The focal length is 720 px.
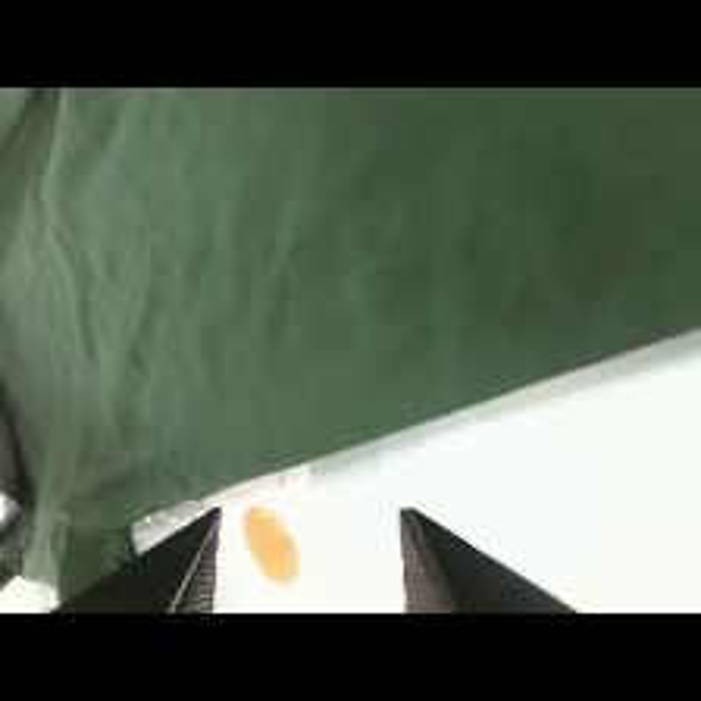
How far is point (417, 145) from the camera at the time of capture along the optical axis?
217 mm

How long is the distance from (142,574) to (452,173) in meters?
0.14

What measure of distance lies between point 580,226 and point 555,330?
29mm

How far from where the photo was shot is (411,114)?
215 mm

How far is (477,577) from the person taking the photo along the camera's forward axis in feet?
0.48

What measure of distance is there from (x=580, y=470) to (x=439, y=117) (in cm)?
11.0

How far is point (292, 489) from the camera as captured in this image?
0.31m

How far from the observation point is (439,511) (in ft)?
0.83

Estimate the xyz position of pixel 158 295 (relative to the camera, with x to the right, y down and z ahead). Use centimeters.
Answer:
(-7.1, -4.6, 35.0)

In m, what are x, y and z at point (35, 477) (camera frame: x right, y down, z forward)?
(-0.207, 0.068, 0.555)

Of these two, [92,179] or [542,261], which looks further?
[92,179]

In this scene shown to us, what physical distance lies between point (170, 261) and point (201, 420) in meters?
0.08

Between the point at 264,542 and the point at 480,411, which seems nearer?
the point at 480,411

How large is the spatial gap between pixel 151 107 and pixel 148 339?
0.372 ft

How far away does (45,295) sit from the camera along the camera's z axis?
445 mm

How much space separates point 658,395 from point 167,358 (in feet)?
0.78

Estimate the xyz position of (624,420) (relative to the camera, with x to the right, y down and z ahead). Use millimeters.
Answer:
(86, 8, 194)

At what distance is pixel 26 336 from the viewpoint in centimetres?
48.6

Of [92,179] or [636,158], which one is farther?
[92,179]

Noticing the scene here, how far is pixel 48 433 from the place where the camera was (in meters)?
0.51

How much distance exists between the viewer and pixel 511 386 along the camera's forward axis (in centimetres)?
21.7
